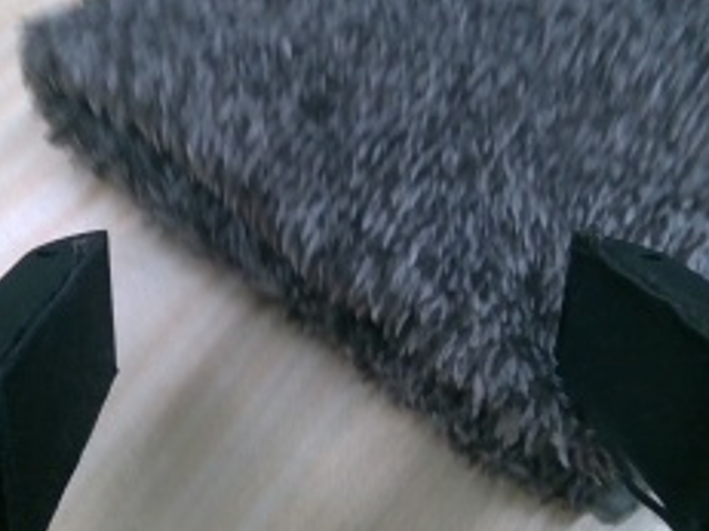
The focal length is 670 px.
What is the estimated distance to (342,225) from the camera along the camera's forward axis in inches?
4.34

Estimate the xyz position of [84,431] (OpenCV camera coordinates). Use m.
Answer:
(-0.035, 0.022, 0.084)

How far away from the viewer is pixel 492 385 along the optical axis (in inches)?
4.22

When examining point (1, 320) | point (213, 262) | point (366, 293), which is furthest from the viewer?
point (213, 262)

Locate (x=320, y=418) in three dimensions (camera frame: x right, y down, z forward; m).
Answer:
(-0.006, 0.028, 0.121)

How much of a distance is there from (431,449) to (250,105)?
0.07 metres

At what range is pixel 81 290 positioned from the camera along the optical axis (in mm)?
83

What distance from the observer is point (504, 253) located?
11.4 cm

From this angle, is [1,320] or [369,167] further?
[369,167]

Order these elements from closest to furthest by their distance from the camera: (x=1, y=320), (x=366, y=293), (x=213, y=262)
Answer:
1. (x=1, y=320)
2. (x=366, y=293)
3. (x=213, y=262)

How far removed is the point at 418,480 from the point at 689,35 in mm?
98

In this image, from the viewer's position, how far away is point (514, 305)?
0.356ft

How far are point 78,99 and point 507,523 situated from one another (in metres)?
0.11

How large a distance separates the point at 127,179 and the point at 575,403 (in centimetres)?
8.9

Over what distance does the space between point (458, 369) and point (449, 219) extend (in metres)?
0.03

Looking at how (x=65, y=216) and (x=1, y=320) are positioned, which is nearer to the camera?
(x=1, y=320)

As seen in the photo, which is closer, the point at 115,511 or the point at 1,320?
the point at 1,320

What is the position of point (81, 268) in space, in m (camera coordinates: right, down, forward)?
(-0.035, 0.000, 0.083)

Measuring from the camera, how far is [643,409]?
0.08m

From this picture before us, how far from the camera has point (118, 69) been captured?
11.3 cm

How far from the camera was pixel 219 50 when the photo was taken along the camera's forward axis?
0.12 m

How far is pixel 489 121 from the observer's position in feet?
0.40

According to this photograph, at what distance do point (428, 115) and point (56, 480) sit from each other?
83 millimetres
